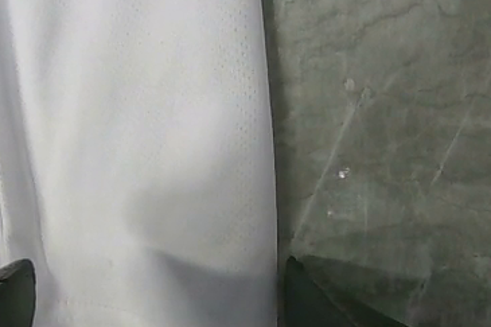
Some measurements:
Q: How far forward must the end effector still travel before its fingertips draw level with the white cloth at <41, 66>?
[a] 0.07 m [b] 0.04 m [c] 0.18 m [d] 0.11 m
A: a
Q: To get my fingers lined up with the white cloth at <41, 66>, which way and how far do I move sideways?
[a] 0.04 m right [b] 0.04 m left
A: b
